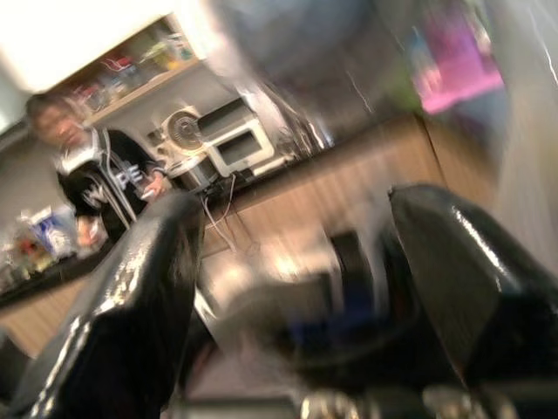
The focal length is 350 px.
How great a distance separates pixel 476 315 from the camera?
6.8cm

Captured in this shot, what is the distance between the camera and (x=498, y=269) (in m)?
0.062

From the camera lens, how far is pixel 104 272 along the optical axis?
0.063m

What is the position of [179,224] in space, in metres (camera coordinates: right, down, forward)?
(-0.022, 0.004, 0.077)

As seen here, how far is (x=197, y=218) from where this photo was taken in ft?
0.294

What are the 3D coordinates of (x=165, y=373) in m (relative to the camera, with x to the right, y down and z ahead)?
(-0.022, 0.033, 0.069)

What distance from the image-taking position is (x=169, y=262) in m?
0.068

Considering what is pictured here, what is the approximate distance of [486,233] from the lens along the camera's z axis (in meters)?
0.068

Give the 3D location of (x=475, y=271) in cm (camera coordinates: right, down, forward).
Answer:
(3.7, 1.3, 6.6)

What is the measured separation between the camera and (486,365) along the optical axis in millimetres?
67

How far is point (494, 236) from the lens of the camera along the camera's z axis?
6.7cm

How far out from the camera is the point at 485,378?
6.8cm
